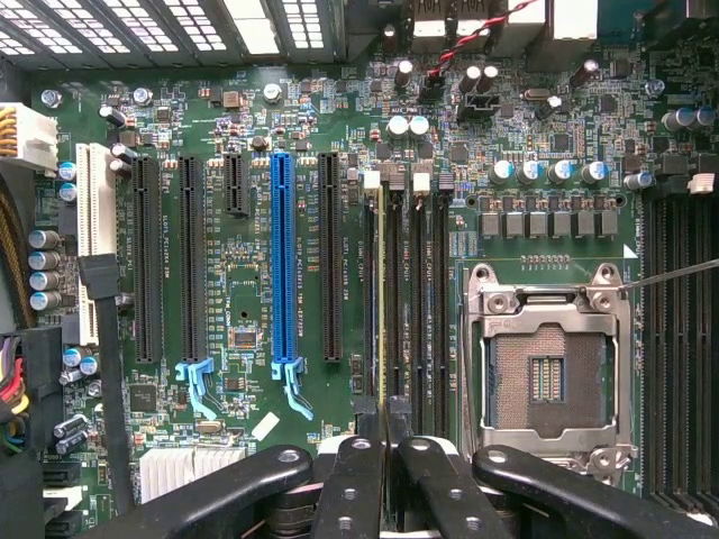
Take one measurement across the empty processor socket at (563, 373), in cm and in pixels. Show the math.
Real size ≈ 7.7 cm
Endpoints: (463, 373), (632, 374)
Apparent size = √((632 − 463)² + (374 − 373)²) = 169 px
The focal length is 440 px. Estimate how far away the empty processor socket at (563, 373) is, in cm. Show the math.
Depth = focal length × real size / apparent size = 440 × 7.7 / 169 = 20.0 cm
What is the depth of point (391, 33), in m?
0.189
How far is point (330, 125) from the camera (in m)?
0.201
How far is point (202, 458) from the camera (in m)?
0.197
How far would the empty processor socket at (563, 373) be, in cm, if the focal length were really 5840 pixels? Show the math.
Depth = focal length × real size / apparent size = 5840 × 7.7 / 169 = 266.1 cm
